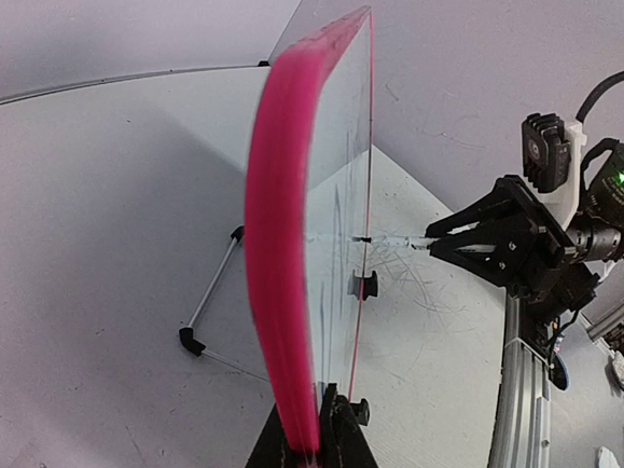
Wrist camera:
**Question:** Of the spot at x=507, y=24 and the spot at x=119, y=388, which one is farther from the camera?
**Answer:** Out of the spot at x=119, y=388 and the spot at x=507, y=24, the one further from the camera is the spot at x=507, y=24.

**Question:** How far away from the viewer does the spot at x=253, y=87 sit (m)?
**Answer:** The spot at x=253, y=87 lies at roughly 0.673 m from the camera.

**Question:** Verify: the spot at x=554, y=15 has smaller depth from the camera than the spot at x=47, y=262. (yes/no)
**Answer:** no

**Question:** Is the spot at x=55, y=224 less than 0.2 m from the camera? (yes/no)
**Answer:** no

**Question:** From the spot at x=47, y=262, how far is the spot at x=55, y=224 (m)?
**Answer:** Measured in 3D, the distance from the spot at x=47, y=262 to the spot at x=55, y=224 is 0.042 m.

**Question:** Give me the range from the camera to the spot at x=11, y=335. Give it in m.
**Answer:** By my estimate, the spot at x=11, y=335 is 0.197 m from the camera.

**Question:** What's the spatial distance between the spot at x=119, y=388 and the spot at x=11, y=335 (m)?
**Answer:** The actual distance between the spot at x=119, y=388 and the spot at x=11, y=335 is close to 0.091 m.

